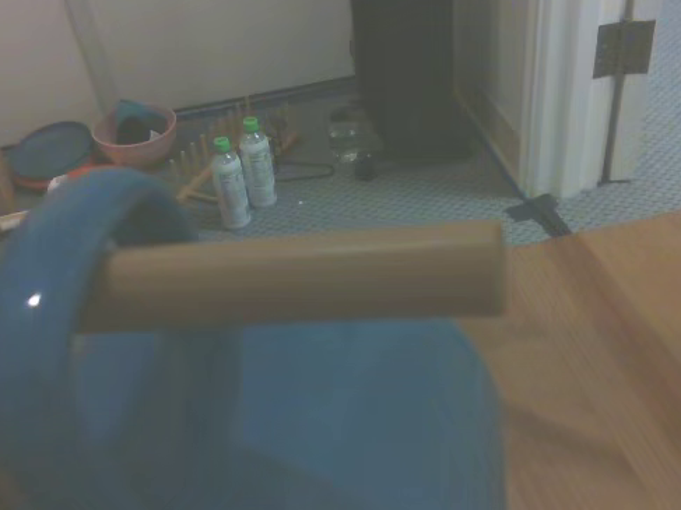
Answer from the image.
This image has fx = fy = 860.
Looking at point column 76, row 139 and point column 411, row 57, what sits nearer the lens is point column 411, row 57.
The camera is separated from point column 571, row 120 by 157 cm.
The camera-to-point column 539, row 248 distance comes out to 46 cm.
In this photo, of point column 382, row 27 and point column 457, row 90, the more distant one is point column 457, row 90.
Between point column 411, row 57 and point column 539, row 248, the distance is 126 cm.
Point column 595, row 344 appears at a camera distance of 40 cm.
